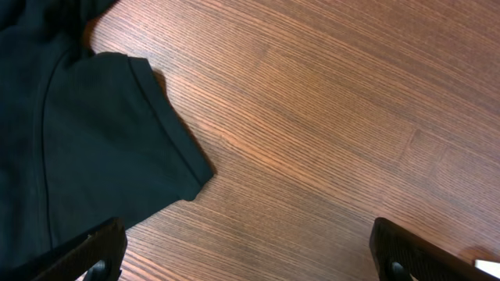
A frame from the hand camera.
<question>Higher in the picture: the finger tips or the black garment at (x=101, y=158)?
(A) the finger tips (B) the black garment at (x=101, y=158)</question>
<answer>B</answer>
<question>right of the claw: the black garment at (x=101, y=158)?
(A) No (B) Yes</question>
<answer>A</answer>
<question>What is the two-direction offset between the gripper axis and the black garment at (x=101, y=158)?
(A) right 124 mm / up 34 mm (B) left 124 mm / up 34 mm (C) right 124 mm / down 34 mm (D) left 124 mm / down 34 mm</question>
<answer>D</answer>
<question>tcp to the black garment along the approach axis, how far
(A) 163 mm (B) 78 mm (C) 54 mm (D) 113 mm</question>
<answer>D</answer>
